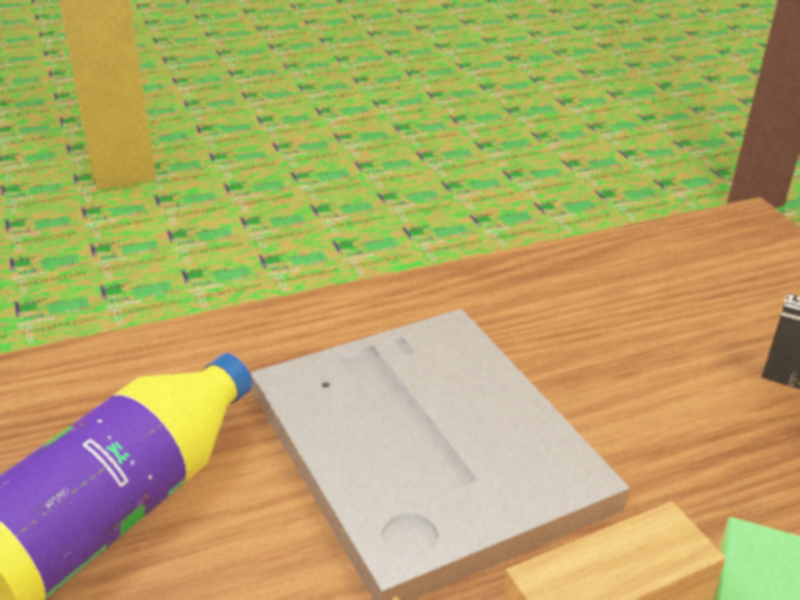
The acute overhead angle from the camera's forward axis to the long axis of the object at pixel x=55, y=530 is 34°.
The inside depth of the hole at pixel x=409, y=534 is 0.5 cm.
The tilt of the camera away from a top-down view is 54°.
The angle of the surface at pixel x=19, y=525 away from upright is 59°.
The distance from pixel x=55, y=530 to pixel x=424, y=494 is 20.1 cm.
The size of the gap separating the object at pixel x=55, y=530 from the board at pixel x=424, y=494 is 1.0 cm.
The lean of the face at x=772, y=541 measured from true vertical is 90°.
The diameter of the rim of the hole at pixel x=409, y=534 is 3.1 cm.
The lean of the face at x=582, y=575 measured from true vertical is 90°.
